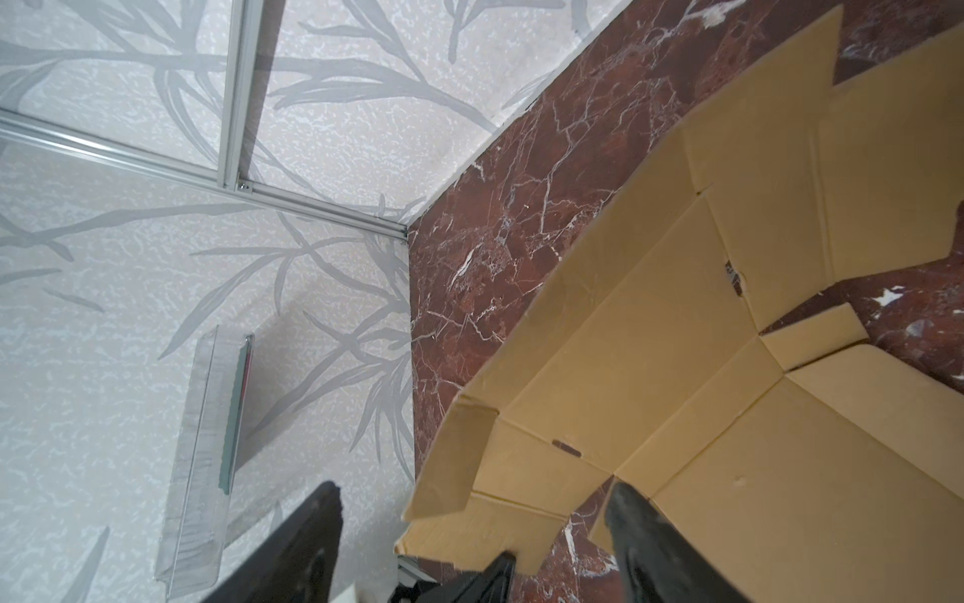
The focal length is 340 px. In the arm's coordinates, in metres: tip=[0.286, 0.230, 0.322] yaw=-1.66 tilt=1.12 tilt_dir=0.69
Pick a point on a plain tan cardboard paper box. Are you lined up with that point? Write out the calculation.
Plain tan cardboard paper box: at (791, 446)
Going straight down, the gripper lands at: (782, 427)
Gap right in the image ≈ 0.004 m
Gap up in the image ≈ -0.014 m
Image right, in the arm's axes = (cos(yaw), sin(yaw)) = (cos(-1.66), sin(-1.66)) = (-0.089, -0.996)
Image up, in the arm's axes = (-sin(yaw), cos(yaw)) = (0.996, -0.089)
Move = gap right × image right + gap up × image up = 0.004 × (-0.089, -0.996) + (-0.014) × (0.996, -0.089) = (-0.014, -0.003) m
Target = tip + move = (0.286, 0.230) + (-0.014, -0.003) = (0.272, 0.227) m
Distance to move = √((-0.014)² + (-0.003)²) = 0.014 m
Lined up (within 0.02 m)? 0.014 < 0.02, so yes
